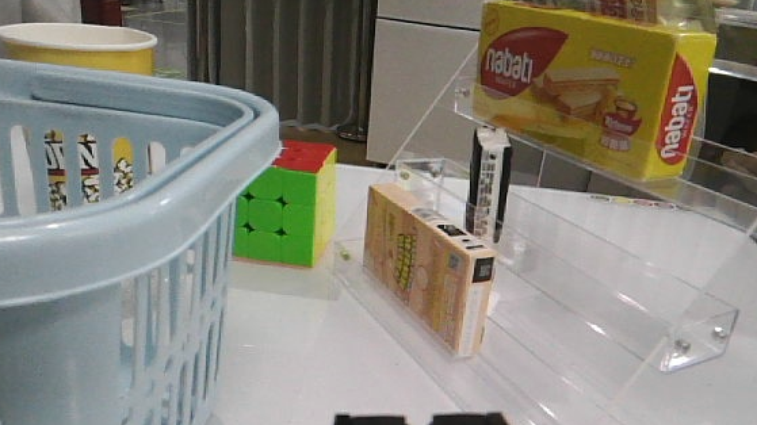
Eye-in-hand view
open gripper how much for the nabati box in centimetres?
9.1 centimetres
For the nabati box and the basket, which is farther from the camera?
the nabati box
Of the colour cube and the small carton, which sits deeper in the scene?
the colour cube
